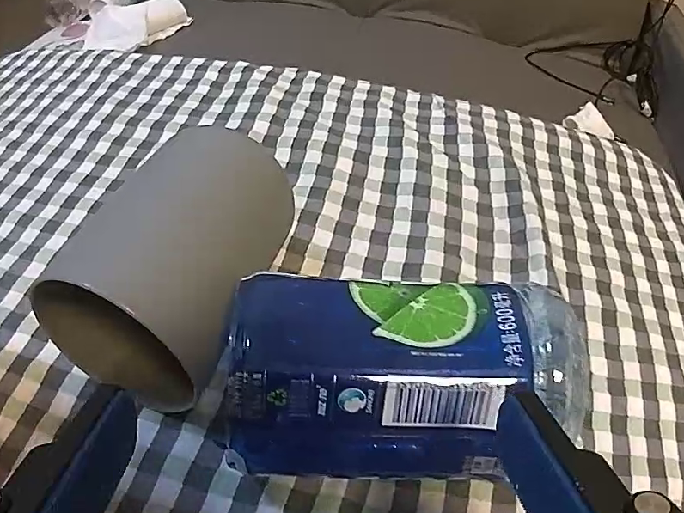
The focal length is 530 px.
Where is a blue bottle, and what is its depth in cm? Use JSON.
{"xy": [378, 380], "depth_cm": 14.2}
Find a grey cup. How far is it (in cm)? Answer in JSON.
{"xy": [135, 298], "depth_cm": 15.1}
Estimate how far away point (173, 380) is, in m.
0.20
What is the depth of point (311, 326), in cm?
15.1
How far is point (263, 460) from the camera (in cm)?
14.7
